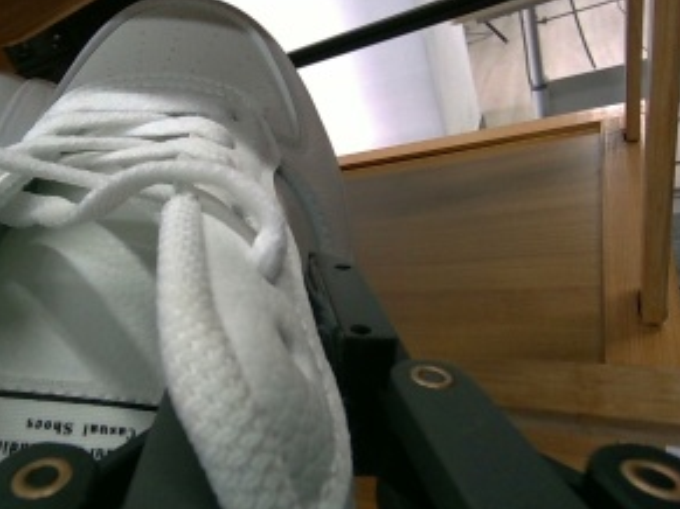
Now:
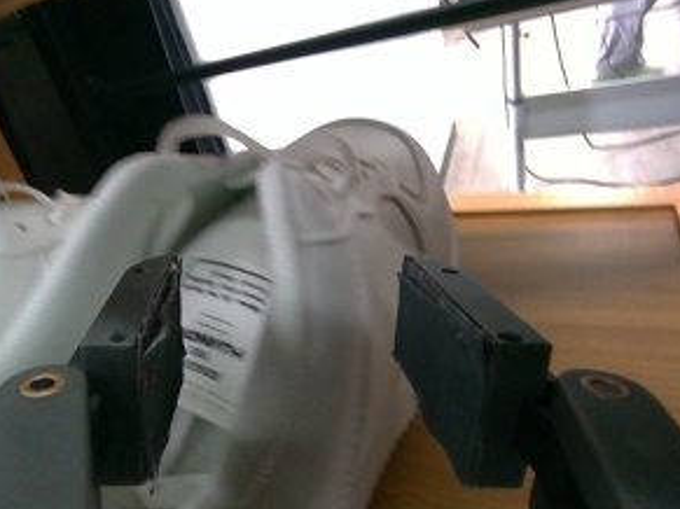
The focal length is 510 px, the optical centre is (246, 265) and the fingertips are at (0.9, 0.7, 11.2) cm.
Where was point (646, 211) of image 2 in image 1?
[580, 129]
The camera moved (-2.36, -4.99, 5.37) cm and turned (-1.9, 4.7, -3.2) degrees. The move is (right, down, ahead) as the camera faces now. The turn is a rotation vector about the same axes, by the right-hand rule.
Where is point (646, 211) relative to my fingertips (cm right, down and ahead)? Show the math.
Same point in image 1: (580, 129)
Lens distortion: small
With the camera's turn undone = (580, 129) rotated by (1.9, -4.7, 3.2) degrees = (533, 135)
Parallax in x = 533 - 646 = -113 px
Pixels from centre = 533 - 246 = 287 px
Depth = (focal length * move right - pixels from centre * move ahead) / parallax = (510 * (-2.36) - 287 * 5.37) / (-113) = (-1203.6 - 1541.19) / (-113) = -2744.79 / (-113) = 24.3 cm
Right of the camera: about 19.3 cm
Down from the camera: about -2.6 cm
From the fingertips = (right, down, depth) - fingertips = (19.3, -2.6, 24.3) - (0.9, 0.7, 11.2) = (18.4, -3.3, 13.1) cm
If I closed now, would that point be between the fingertips? no
